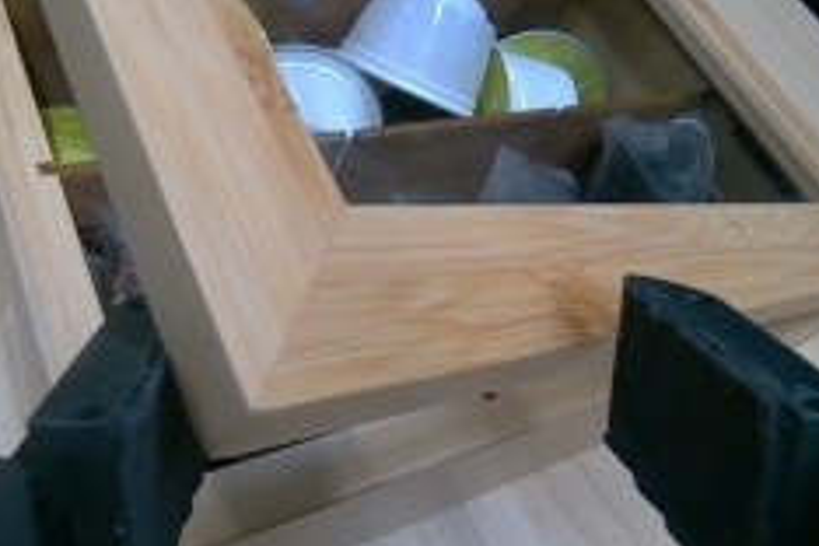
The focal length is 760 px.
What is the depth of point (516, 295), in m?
0.102
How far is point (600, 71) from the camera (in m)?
0.269
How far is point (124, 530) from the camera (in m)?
0.067
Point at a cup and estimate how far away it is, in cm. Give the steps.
Position in the image: (421, 40)
Opposite edges: (369, 5), (485, 63)
Size in the image = √((485 - 369)² + (63 - 5)²) = 130 px
True size ≈ 3.9 cm
Distance = focal length × true size / size in the image = 760 × 3.9 / 130 = 22.8 cm
